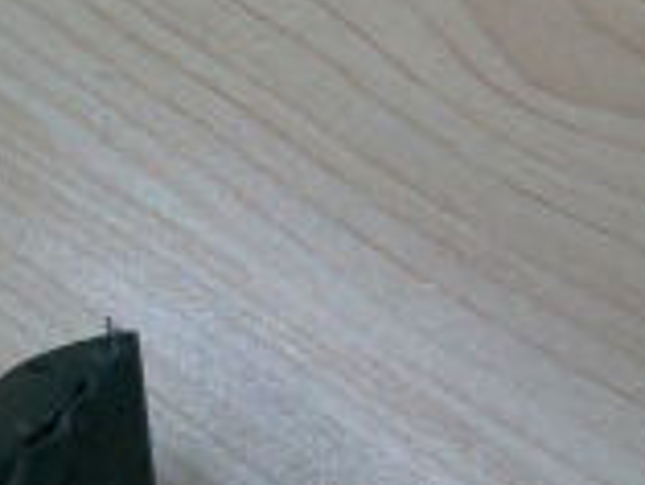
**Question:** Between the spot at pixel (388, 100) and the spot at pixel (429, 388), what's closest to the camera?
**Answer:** the spot at pixel (429, 388)

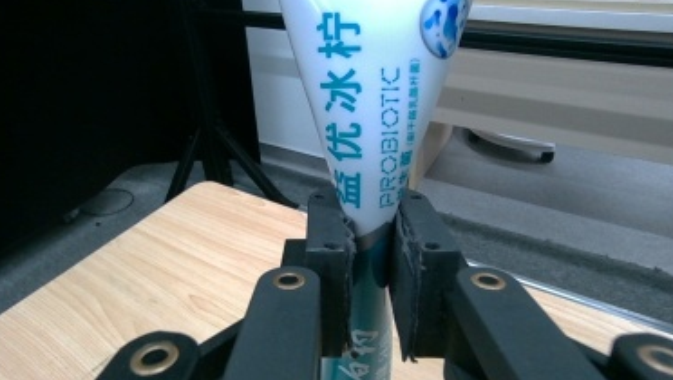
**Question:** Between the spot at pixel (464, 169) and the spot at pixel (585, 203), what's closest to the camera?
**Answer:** the spot at pixel (585, 203)

